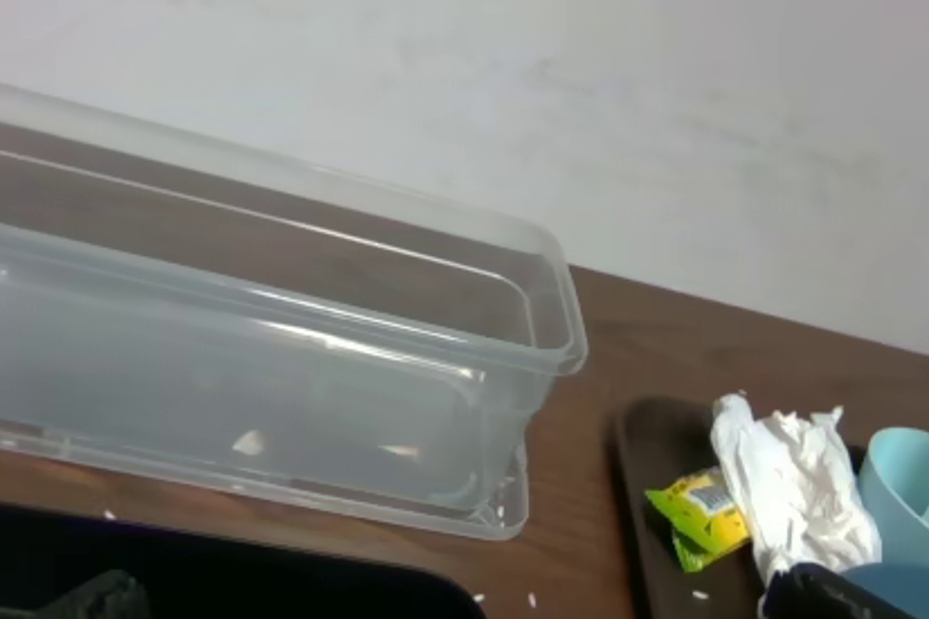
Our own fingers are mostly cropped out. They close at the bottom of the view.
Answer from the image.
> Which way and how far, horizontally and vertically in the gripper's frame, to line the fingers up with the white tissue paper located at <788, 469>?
It's 16.7 cm to the right and 14.3 cm down in the gripper's frame.
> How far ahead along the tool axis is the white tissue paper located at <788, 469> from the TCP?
23.1 cm more.
